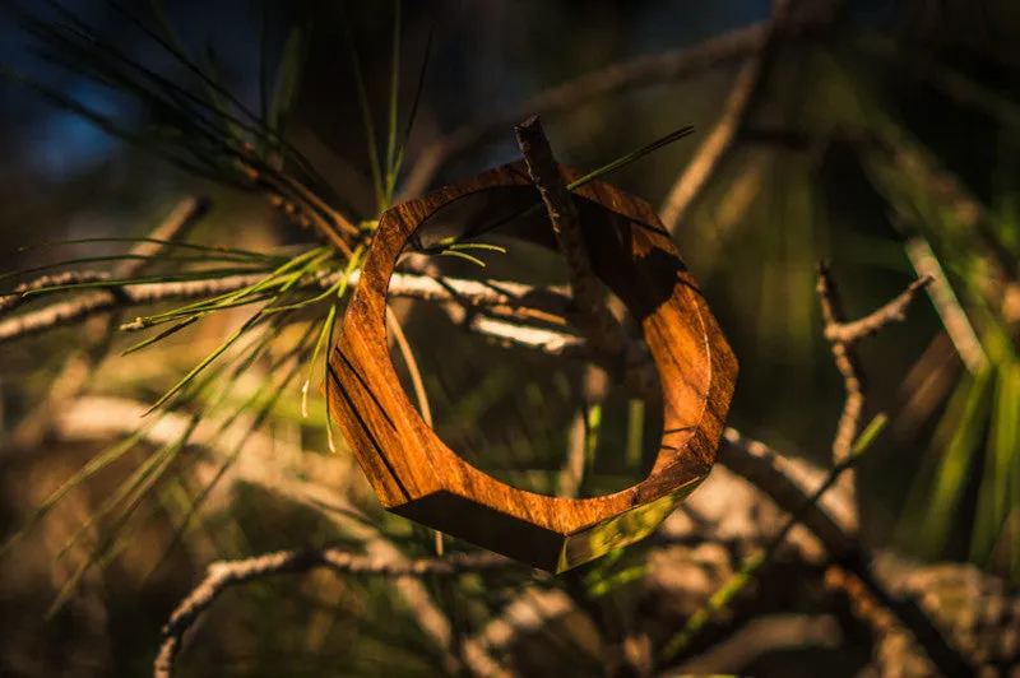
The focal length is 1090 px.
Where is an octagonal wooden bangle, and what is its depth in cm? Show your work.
Location: (480, 495)
Opposite edges: (353, 449), (713, 319)
Apparent size = √((713 - 353)² + (449 - 319)²) = 383 px
Actual size ≈ 7.9 cm
Depth = focal length × actual size / apparent size = 1090 × 7.9 / 383 = 22.5 cm
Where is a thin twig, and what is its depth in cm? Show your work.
Location: (848, 356)
Opposite edges: (828, 269), (853, 501)
Apparent size = √((853 - 828)² + (501 - 269)²) = 233 px
Actual size ≈ 6.3 cm
Depth = focal length × actual size / apparent size = 1090 × 6.3 / 233 = 29.5 cm
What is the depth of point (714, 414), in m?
0.23
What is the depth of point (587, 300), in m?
0.26
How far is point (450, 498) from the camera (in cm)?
21.2
